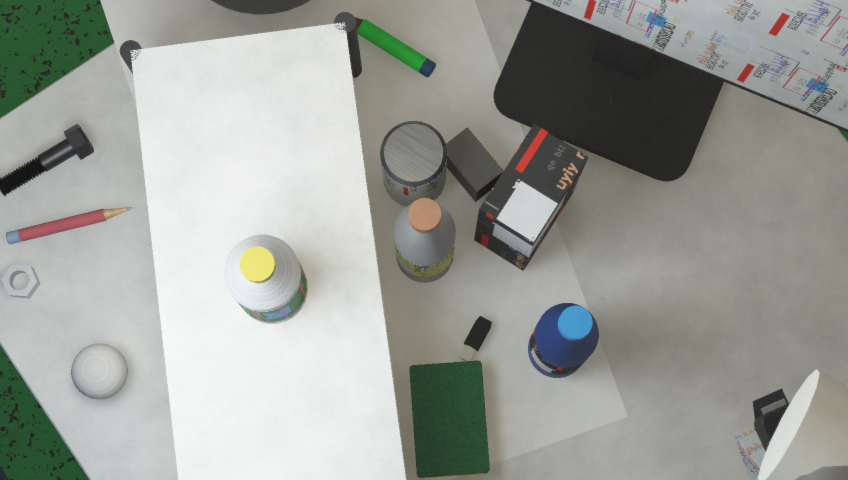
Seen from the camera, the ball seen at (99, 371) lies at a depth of 174 cm.
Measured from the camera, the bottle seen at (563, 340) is 161 cm away.
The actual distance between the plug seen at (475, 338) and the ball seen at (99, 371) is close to 38 cm.
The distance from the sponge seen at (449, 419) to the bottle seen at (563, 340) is 20 cm.
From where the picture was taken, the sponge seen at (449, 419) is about 176 cm away.
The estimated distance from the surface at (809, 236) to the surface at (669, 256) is 15 cm.
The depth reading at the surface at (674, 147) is 183 cm.
